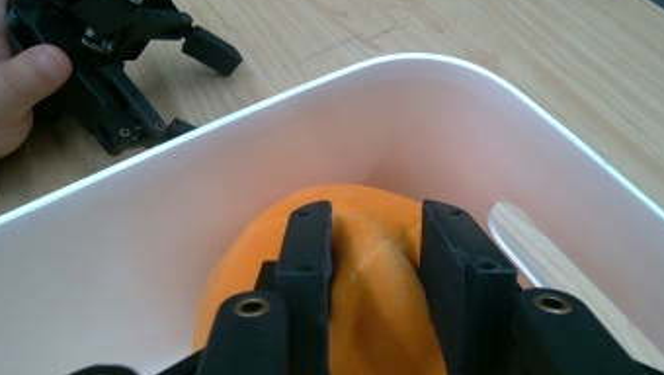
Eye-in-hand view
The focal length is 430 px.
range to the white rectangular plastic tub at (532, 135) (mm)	123
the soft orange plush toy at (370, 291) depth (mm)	88
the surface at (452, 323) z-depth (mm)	77
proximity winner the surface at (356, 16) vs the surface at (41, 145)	surface at (41, 145)
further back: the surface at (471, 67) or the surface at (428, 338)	surface at (471, 67)
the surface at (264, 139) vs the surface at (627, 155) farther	surface at (627, 155)
